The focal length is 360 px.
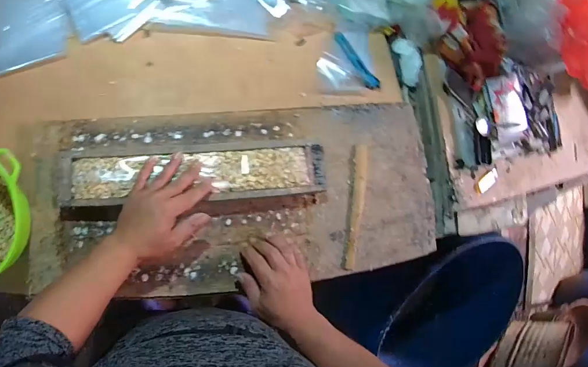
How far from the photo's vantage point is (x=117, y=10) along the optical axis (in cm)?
55.0

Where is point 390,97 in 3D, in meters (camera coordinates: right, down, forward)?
(0.217, -0.174, 0.742)

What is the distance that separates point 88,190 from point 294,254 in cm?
32.9

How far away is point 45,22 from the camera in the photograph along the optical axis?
1.634 feet

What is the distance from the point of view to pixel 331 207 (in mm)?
629

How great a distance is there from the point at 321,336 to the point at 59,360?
13.31 inches

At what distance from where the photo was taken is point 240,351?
36.5 centimetres

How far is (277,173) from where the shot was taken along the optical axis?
56.2cm

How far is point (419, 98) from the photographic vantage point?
0.783 m

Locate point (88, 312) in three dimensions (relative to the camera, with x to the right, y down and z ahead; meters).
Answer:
(-0.231, 0.165, 0.358)

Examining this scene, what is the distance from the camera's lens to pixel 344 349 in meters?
0.469

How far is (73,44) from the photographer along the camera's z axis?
521mm

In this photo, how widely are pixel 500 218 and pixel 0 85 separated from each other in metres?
1.172

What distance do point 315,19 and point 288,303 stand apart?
53.0 cm

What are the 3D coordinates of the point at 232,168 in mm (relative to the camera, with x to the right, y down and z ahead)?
(-94, -23, 541)

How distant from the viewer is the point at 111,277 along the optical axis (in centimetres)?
39.0

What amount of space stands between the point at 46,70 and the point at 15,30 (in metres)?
0.116

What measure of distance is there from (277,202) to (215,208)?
0.339ft
